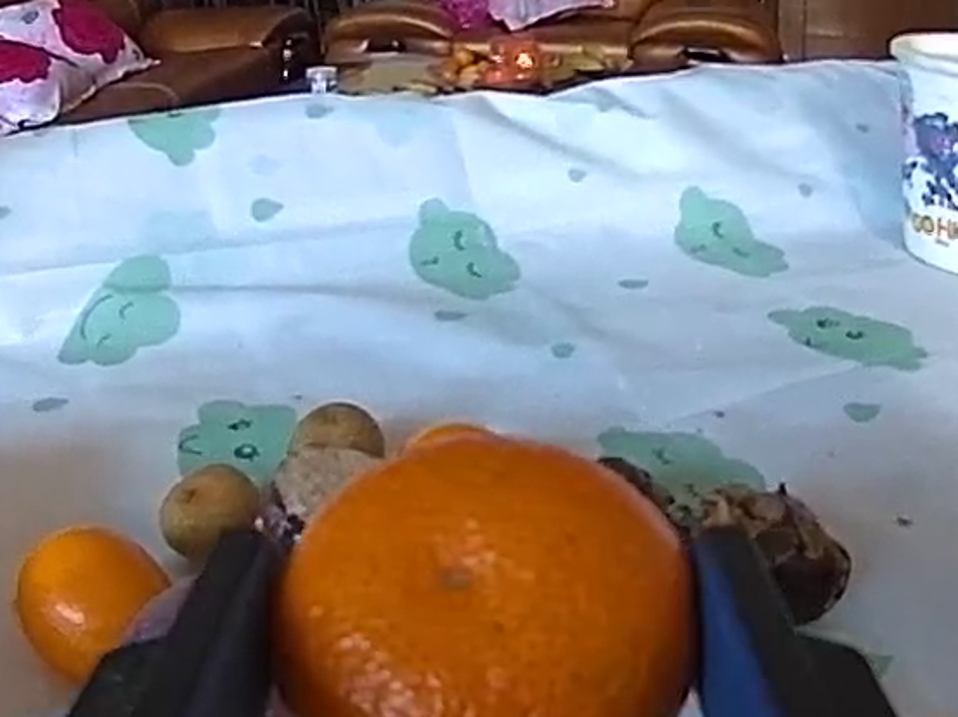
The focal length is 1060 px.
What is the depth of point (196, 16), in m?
3.510
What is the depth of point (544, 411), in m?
0.334
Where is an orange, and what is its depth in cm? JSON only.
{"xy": [487, 612], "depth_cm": 9.8}
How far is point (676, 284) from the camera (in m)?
0.430
